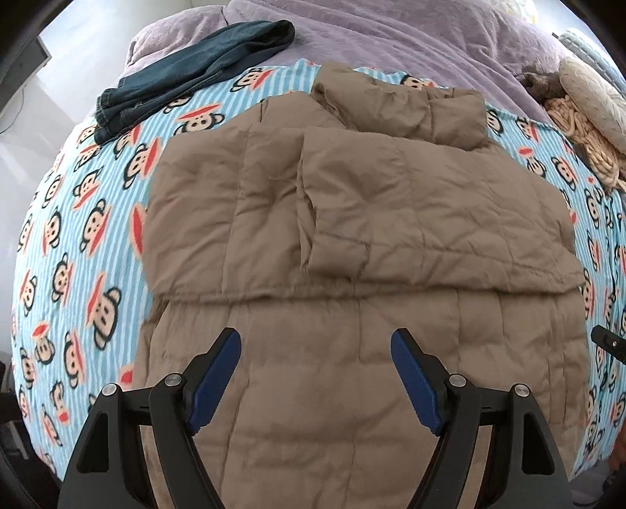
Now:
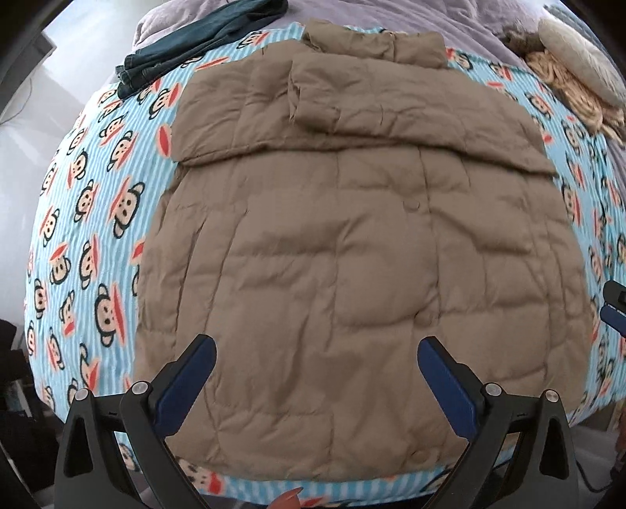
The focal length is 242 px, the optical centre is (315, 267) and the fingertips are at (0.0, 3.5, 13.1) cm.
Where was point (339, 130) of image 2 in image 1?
[366, 278]
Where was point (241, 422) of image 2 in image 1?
out of view
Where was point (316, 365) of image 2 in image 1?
out of view
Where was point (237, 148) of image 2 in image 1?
[229, 296]
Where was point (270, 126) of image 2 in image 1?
[273, 264]
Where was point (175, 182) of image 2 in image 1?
[156, 313]
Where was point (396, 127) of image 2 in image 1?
[439, 270]
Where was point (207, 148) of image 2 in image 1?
[189, 287]
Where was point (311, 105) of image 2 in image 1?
[333, 244]
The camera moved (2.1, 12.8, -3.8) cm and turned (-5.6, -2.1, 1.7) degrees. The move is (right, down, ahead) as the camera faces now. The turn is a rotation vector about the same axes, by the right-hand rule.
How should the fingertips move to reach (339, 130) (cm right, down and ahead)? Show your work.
Same point in image 1: (366, 278)
Lens distortion: too large to triangulate
Depth by eye: about 21.6 cm
Right of the camera: about 2.4 cm
Down from the camera: about -13.8 cm
From the fingertips = (right, down, depth) - fingertips = (2.4, -13.8, 21.6) - (0.0, 3.5, 13.1) = (2.4, -17.3, 8.5) cm
Would closing now pinch that exact spot? no
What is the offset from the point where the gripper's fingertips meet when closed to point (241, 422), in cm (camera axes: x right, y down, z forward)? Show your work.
Same point in image 1: out of view, so can't triangulate
Depth by eye: about 16.4 cm
Right of the camera: about -6.1 cm
Down from the camera: about 12.9 cm
From the fingertips = (right, down, depth) - fingertips = (-6.1, 12.9, 16.4) - (0.0, 3.5, 13.1) = (-6.1, 9.4, 3.3) cm
Would closing now pinch that exact spot? no
